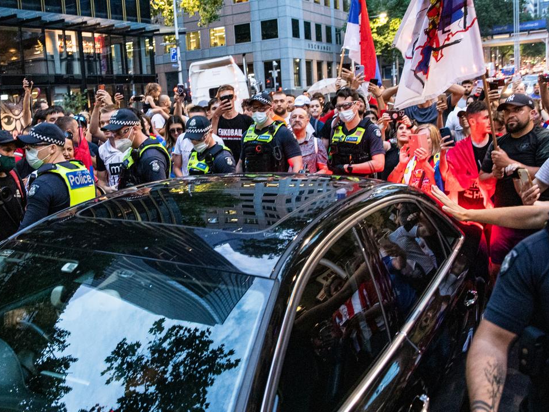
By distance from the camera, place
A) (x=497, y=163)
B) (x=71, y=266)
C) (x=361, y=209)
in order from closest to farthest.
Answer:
(x=71, y=266), (x=361, y=209), (x=497, y=163)

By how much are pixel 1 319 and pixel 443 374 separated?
78.4 inches

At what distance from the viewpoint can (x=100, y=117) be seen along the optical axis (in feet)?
28.8

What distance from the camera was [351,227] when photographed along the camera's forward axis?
98.9 inches

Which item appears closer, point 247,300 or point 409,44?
point 247,300

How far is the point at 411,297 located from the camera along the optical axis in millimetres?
2731

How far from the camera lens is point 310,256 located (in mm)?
2153

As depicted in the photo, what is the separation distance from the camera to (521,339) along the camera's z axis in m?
2.03

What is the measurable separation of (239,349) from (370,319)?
2.38ft

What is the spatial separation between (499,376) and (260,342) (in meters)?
0.90

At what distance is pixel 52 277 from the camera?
2.25 meters

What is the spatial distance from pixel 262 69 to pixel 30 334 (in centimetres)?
4830

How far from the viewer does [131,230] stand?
7.85ft

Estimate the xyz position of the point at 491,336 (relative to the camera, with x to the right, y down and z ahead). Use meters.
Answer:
(0.79, 0.47, 2.15)

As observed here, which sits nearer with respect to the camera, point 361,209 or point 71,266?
point 71,266

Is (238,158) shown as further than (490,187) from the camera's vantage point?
Yes

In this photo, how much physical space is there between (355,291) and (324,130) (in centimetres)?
670

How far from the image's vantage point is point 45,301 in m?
2.20

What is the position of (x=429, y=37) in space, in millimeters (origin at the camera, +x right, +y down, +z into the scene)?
(1385, -1513, 5266)

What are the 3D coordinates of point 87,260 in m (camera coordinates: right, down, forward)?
(-0.74, 0.21, 2.24)

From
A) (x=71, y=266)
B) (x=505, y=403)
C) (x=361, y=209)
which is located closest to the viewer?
(x=71, y=266)

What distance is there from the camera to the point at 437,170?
576 cm

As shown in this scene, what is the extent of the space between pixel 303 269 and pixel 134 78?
35601mm
